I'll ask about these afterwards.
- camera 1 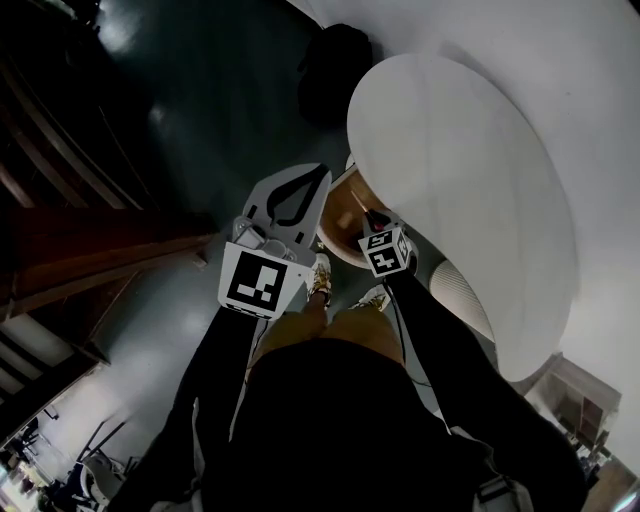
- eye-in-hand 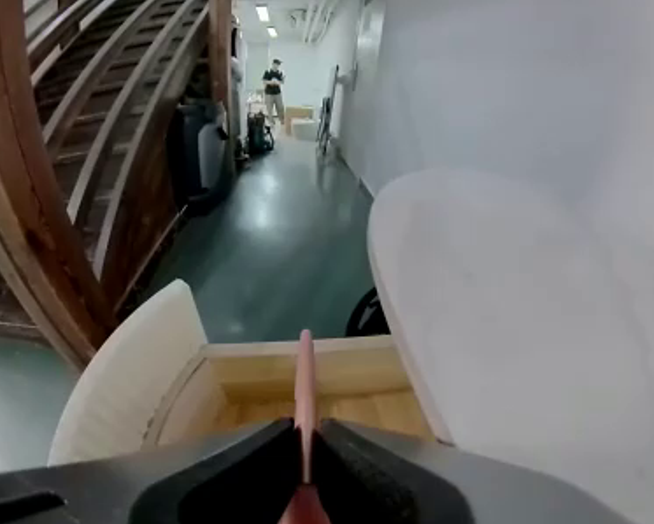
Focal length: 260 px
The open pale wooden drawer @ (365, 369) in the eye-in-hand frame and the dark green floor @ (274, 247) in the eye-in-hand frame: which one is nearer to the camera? The open pale wooden drawer
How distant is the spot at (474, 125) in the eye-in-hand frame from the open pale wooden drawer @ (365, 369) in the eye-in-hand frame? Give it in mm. 986mm
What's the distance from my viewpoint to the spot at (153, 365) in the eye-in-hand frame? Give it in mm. 186mm
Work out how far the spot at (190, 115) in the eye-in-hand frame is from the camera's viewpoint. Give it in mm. 1402mm
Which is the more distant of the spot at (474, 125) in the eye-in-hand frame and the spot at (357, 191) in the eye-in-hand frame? The spot at (357, 191) in the eye-in-hand frame
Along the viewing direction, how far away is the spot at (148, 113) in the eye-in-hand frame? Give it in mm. 1118mm
